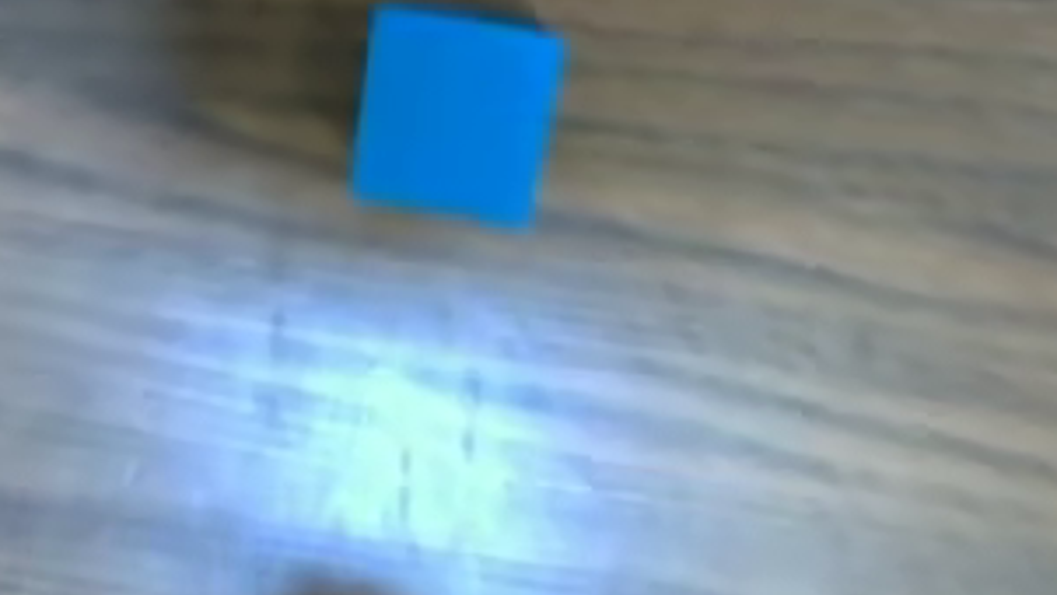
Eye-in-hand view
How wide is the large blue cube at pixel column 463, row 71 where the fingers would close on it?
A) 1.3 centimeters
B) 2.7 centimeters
B
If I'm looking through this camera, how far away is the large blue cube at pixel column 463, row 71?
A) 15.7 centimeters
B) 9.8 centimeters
A
